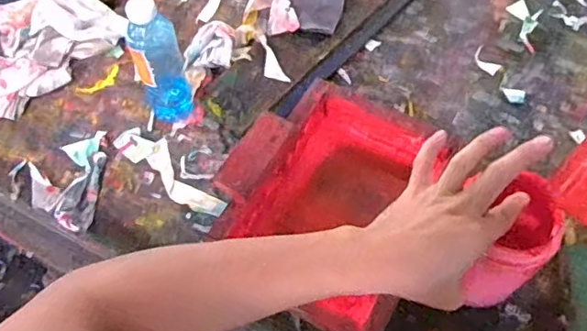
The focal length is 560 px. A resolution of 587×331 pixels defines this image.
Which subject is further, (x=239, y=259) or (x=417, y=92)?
(x=417, y=92)

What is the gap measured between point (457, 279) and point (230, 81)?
1.356 feet

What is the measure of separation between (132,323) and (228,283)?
0.08 meters

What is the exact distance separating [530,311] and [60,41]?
27.20 inches

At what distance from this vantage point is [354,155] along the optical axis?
70.6 centimetres

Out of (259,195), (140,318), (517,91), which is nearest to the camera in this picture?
(140,318)

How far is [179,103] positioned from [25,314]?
0.39 m

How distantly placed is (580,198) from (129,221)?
482 mm

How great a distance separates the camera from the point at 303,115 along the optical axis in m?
0.70

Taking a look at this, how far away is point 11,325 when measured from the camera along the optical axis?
0.39 meters

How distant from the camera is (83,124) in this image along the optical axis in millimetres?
745

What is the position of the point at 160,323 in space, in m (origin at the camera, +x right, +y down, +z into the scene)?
(-0.103, 0.122, 0.430)

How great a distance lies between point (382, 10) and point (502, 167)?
0.42 meters

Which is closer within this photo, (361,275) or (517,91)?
(361,275)

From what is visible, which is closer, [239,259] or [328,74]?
[239,259]

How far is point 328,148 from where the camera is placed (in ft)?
2.33

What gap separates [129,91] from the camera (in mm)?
770

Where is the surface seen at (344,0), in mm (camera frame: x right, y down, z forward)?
(71, -235, 804)

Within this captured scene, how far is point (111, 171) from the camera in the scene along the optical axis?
70.8 cm

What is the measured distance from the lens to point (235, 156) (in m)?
0.65

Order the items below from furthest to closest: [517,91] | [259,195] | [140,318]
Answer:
[517,91] > [259,195] > [140,318]

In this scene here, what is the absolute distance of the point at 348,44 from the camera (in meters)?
0.78

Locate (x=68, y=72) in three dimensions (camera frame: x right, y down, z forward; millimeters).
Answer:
(-323, -132, 781)
